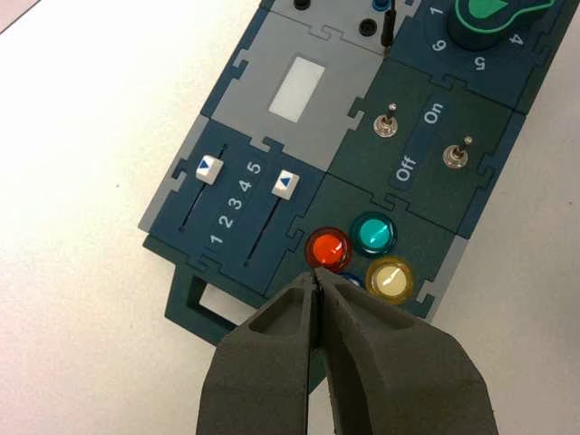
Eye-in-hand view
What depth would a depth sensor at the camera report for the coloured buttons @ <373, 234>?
0.268 m
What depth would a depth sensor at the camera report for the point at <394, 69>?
0.293 m
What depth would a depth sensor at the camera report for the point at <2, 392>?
0.380 m
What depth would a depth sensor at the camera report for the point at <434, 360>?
0.075 m
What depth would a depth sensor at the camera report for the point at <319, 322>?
0.129 m
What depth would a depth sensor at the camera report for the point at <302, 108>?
0.297 m
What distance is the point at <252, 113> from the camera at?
0.300 m
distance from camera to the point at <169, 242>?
0.290 m
